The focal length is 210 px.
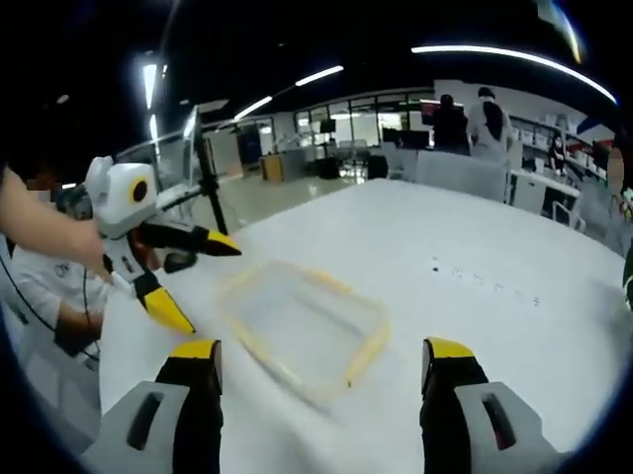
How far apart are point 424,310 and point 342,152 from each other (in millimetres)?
5136

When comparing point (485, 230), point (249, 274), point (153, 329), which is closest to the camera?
point (153, 329)

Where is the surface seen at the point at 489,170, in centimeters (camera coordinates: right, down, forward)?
(73.6, -31.8, 64.8)

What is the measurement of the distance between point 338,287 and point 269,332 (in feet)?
0.422

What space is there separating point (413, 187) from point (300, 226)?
1.864 ft

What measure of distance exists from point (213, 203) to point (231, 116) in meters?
5.665

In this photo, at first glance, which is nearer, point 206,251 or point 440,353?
point 440,353

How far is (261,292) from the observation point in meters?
0.332

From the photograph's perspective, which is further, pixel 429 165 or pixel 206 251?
pixel 429 165

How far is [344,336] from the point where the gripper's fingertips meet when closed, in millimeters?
130

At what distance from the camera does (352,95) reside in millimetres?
4319

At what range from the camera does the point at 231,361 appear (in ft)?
0.701

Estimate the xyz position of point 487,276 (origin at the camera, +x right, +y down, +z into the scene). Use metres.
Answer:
(0.297, 0.060, 0.282)

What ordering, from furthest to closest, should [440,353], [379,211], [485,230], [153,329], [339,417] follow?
[379,211]
[485,230]
[153,329]
[339,417]
[440,353]

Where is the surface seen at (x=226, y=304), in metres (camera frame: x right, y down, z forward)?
(-0.154, 0.101, 0.310)

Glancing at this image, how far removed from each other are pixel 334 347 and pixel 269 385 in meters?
0.090

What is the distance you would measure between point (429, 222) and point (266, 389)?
0.517m

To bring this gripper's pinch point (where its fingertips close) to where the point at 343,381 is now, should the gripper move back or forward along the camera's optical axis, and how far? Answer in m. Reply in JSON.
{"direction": "forward", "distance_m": 0.058}

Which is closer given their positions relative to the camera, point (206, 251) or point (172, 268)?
point (206, 251)

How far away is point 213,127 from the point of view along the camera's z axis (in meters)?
4.613

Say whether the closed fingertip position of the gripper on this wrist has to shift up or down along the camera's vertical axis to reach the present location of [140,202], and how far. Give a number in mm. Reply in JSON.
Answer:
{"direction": "up", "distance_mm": 98}

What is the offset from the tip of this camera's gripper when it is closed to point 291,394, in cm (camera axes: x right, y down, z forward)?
(-4.1, 10.3, 4.8)

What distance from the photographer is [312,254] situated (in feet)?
1.393

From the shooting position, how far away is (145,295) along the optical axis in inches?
4.96

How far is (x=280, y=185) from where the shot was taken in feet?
15.248

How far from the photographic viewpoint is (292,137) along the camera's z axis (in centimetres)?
501.4

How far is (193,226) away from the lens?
0.773 ft
